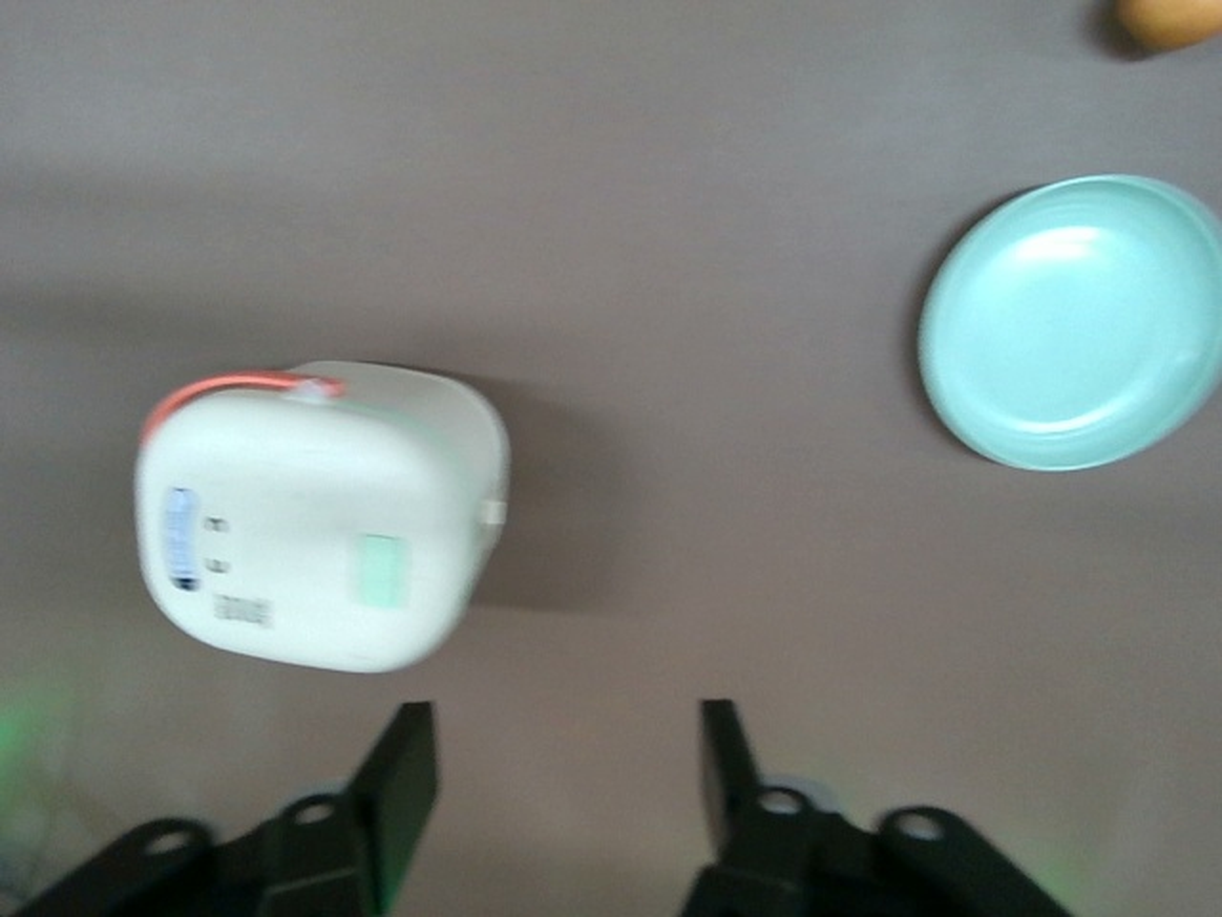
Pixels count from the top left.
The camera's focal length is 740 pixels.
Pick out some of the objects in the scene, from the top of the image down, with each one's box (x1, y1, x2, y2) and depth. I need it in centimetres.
- turquoise plate: [918, 176, 1222, 470], 50.4 cm
- white plastic device: [136, 361, 508, 672], 40.8 cm

